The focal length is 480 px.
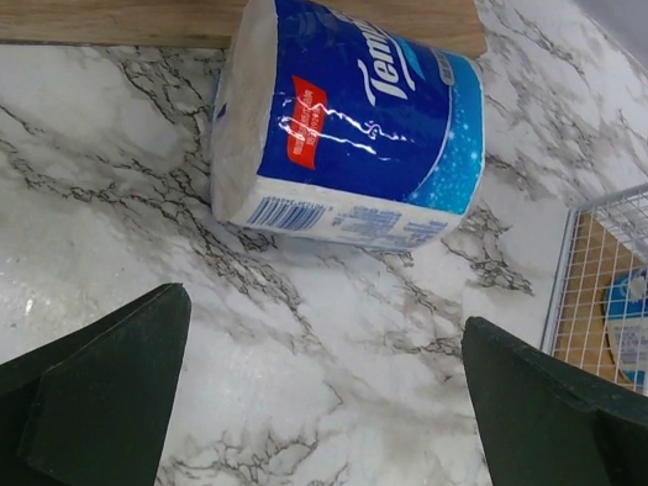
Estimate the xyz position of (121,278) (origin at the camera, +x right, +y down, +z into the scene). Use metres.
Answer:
(-0.098, 0.017, 0.237)

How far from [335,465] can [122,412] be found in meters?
0.190

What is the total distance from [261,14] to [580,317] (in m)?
0.331

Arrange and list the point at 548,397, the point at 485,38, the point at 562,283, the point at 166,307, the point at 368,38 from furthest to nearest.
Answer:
the point at 485,38
the point at 562,283
the point at 368,38
the point at 166,307
the point at 548,397

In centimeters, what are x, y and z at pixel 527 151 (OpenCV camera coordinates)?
(17.5, -7.9, 41.2)

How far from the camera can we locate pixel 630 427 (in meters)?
0.062

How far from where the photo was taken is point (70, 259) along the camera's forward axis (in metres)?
0.228

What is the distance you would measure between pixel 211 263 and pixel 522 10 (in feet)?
1.269

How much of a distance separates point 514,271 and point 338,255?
158 millimetres

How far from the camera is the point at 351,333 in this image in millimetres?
291

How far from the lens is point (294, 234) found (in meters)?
0.233

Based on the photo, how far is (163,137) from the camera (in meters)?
0.263

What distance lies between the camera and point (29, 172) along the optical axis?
22.8 centimetres

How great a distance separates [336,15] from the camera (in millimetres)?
210

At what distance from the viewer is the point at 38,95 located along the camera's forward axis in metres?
0.238

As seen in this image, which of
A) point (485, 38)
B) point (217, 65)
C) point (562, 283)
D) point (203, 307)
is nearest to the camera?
point (203, 307)

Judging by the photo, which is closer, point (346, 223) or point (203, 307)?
point (346, 223)

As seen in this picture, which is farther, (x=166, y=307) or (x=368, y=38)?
(x=368, y=38)

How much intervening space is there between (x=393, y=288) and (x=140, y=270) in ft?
0.506

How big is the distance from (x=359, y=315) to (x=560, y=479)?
0.218 meters

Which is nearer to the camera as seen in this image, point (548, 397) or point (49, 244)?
point (548, 397)

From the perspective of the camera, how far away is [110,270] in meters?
0.235

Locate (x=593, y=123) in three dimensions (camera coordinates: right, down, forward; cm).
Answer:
(26.6, -11.8, 47.2)
